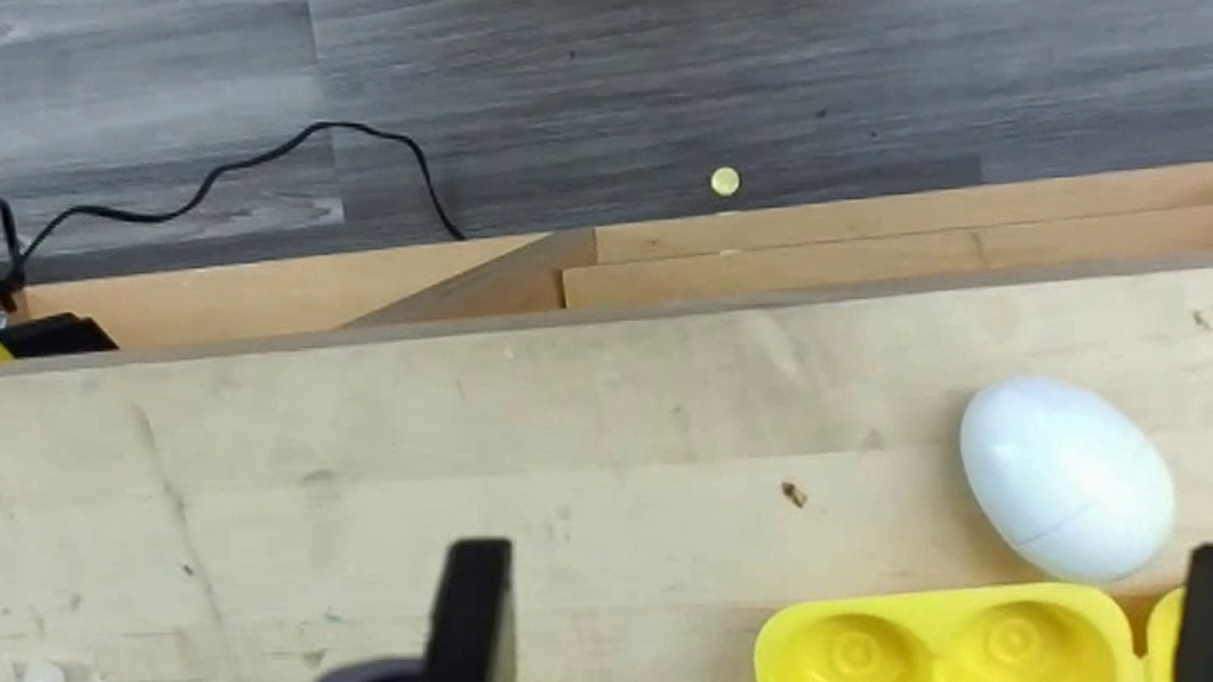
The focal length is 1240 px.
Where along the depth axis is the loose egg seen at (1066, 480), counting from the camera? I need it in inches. 12.5 in.
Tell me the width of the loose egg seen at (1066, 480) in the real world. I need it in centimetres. About 6.2 cm, judging by the image.
